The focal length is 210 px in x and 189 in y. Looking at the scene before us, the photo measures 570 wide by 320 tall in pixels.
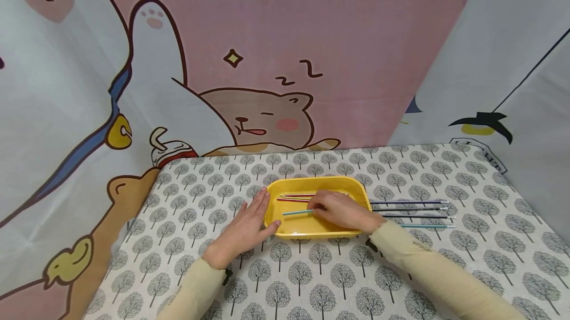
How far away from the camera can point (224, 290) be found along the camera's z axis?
1.454 ft

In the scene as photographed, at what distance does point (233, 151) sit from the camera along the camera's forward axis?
0.71 metres

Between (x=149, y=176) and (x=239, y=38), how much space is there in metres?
0.51

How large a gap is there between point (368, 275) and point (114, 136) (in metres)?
0.65

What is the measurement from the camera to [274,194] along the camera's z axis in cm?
58.8

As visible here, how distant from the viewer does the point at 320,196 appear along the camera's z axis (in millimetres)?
467

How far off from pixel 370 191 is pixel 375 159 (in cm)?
13.0

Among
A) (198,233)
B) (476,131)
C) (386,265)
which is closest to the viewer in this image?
(386,265)

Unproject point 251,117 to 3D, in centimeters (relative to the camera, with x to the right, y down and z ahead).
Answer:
(-7.6, -13.5, 58.0)

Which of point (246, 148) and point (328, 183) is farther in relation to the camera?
point (246, 148)

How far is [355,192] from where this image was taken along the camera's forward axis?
0.53 meters

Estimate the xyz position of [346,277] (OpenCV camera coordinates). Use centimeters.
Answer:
(13.9, 26.7, 43.3)

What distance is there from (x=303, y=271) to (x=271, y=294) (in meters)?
0.08

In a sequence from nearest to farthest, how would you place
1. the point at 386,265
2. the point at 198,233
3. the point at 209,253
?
the point at 209,253, the point at 386,265, the point at 198,233

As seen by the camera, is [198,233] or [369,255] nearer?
[369,255]

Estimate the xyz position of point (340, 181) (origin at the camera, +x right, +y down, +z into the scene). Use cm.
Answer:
(15.7, 5.6, 53.2)

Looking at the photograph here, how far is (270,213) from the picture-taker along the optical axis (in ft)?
1.81

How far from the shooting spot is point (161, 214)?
0.59 meters

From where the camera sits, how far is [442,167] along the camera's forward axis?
60.3 cm

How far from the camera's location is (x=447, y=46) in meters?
0.42

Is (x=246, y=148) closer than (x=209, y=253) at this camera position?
No

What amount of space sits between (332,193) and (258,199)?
17.2 centimetres

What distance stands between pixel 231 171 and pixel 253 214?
25.9 cm
